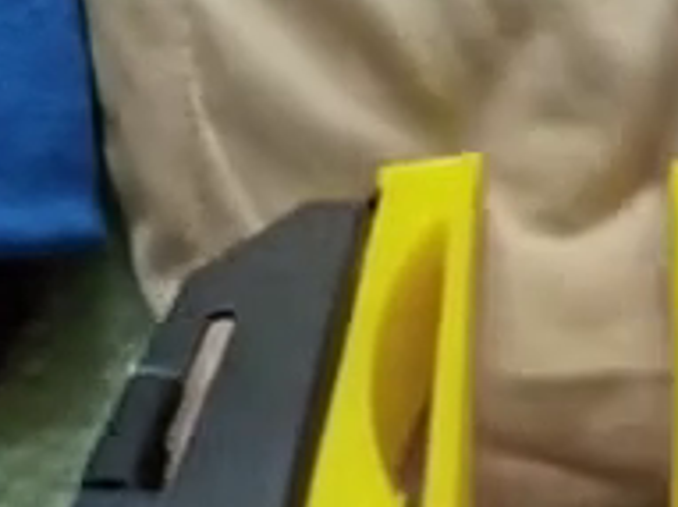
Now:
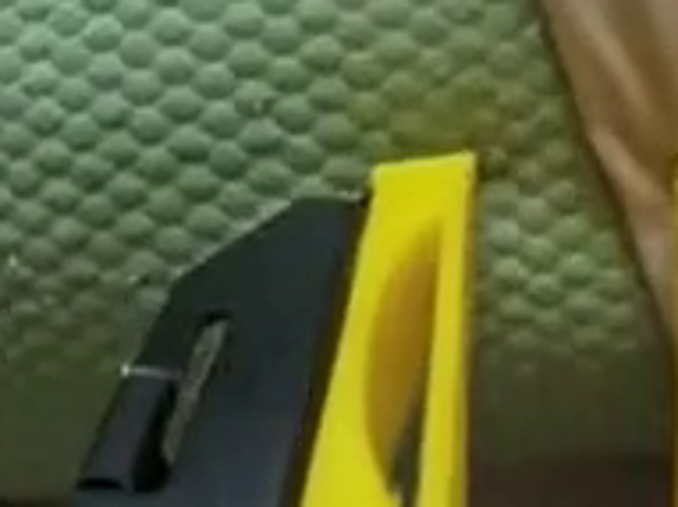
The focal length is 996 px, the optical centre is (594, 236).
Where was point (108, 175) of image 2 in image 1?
out of view
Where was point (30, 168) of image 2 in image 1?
out of view
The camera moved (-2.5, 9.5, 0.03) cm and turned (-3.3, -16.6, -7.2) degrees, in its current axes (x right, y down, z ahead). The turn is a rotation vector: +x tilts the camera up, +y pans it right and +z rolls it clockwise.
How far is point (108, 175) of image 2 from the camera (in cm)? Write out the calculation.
Match in image 1: out of view, so can't triangulate
Depth by eye ~ 13.9 cm
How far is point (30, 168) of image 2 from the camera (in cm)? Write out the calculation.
Match in image 1: out of view, so can't triangulate
Depth by eye ~ 13.8 cm
